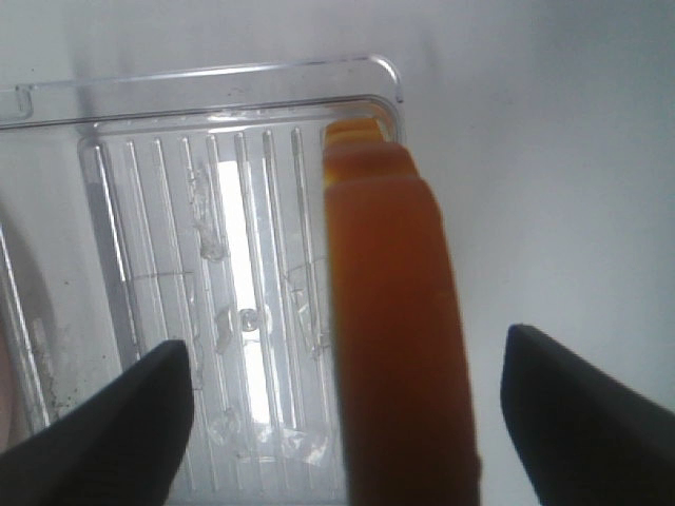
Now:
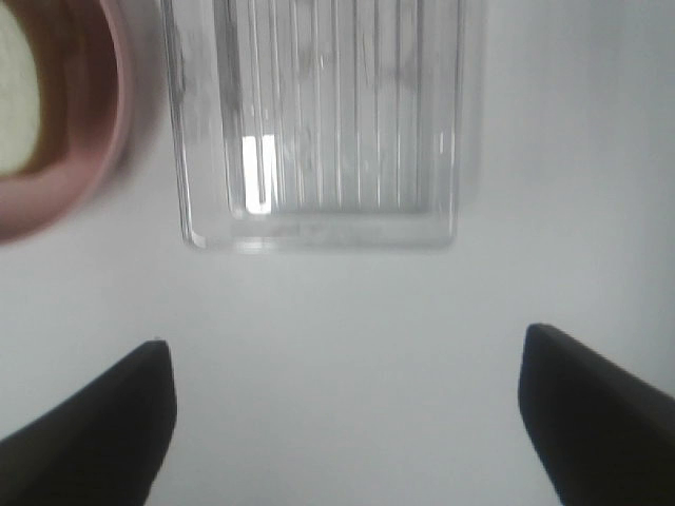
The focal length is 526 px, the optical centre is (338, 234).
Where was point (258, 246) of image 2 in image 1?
out of view
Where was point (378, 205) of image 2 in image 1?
[330, 487]
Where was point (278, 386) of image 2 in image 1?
out of view
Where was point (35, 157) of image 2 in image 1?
out of view
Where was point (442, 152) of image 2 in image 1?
hidden
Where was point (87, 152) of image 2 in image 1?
out of view
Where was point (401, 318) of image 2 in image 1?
out of view
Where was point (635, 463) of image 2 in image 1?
on the gripper
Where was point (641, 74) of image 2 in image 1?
[651, 345]
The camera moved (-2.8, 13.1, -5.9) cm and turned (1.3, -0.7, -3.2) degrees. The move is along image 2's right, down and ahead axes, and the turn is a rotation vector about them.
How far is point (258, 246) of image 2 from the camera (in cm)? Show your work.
Same point in image 1: out of view, so can't triangulate
Estimated depth ~ 30.0 cm
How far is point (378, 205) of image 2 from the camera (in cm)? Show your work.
Same point in image 1: (330, 487)
Lens distortion: small
Without the rotation = (330, 487) rotated by (-1.3, 0.7, 3.2) degrees = (322, 501)
Shift in y = 501 - 205 = 296 px
Pixels from centre = 501 - 234 = 267 px
Depth = (focal length * move down - pixels from centre * move ahead) / shift = (526 * 13.1 - 267 * (-5.9)) / 296 = (6890.6 - (-1575.3)) / 296 = 8465.9 / 296 = 28.6 cm
